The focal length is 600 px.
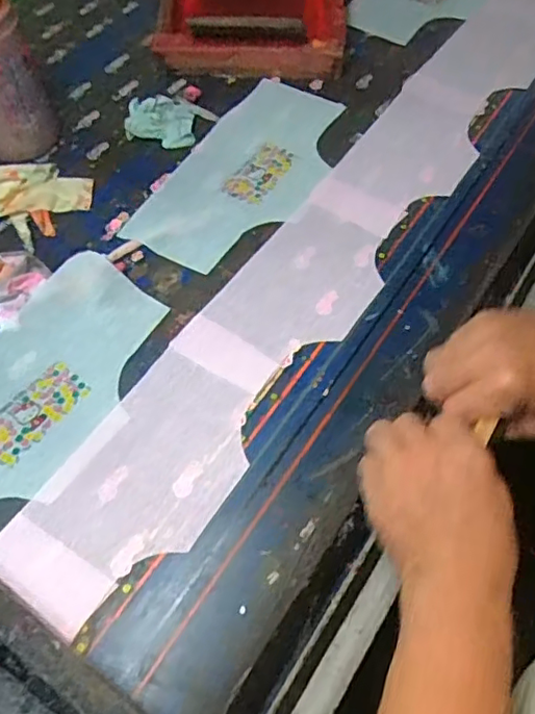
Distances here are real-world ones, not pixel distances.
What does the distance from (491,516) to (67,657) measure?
299mm

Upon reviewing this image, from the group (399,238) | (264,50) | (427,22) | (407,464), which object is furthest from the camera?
(427,22)

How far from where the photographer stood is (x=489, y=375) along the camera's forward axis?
434mm

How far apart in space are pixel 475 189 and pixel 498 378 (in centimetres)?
37.1

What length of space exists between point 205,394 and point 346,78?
0.512 meters

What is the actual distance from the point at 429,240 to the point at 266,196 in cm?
19.4

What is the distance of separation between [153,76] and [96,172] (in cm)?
19.0

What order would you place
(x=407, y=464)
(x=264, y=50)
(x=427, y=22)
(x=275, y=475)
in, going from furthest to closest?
(x=427, y=22) → (x=264, y=50) → (x=275, y=475) → (x=407, y=464)

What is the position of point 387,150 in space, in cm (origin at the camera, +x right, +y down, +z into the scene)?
(15.1, -25.9, 74.1)

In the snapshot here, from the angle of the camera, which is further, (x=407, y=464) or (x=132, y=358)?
(x=132, y=358)

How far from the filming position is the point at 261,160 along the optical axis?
0.729 metres

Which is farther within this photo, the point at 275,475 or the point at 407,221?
the point at 407,221

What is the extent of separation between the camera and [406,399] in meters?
0.567

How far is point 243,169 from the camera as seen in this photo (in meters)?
0.726

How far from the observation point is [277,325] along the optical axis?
1.995ft

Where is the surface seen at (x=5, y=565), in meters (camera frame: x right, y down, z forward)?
(-0.206, 0.164, 0.489)

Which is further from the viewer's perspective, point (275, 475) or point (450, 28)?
point (450, 28)

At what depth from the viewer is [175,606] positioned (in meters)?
0.476

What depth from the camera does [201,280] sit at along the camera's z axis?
25.08 inches

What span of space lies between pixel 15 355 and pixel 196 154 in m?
0.328

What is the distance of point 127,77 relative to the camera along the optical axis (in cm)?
81.8

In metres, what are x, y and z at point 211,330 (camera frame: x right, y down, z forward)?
(-0.054, -0.027, 0.598)

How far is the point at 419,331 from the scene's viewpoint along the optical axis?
1.979ft
